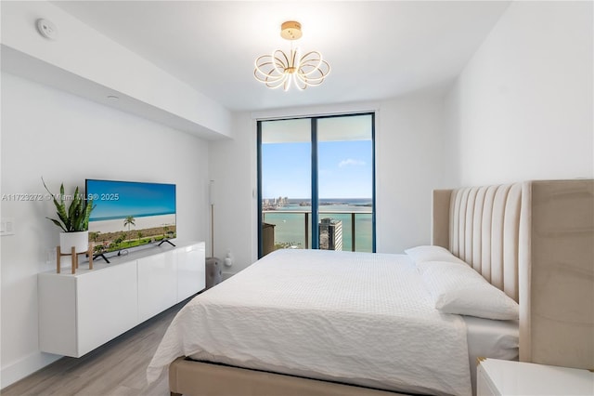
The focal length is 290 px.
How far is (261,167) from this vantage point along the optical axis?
15.2ft

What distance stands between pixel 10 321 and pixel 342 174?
3.73 meters

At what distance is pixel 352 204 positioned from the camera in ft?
14.2

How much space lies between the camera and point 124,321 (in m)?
2.54

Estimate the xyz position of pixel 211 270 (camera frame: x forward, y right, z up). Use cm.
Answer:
(415, -123, -103)

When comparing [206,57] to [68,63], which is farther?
[206,57]

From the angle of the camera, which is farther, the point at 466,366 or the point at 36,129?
the point at 36,129

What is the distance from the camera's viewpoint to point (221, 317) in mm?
1732

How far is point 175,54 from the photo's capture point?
8.63ft

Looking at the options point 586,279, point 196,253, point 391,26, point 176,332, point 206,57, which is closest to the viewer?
point 586,279

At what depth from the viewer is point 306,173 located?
4449mm

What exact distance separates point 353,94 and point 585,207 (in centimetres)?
291

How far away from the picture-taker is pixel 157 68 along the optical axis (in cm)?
289

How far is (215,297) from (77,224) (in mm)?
1379

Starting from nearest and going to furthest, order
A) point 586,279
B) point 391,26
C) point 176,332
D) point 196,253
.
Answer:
point 586,279 → point 176,332 → point 391,26 → point 196,253

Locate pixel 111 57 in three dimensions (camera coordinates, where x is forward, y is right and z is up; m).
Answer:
(2.39, -1.53, 1.16)

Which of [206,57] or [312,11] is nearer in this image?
[312,11]

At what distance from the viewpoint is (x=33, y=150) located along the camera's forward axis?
7.32 ft

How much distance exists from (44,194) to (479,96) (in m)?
3.75

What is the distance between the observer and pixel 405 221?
3938 millimetres

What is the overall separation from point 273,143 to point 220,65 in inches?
72.5

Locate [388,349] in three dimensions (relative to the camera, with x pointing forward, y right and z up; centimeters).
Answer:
(149, 47, -78)

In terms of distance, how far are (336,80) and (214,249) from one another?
3.15 metres
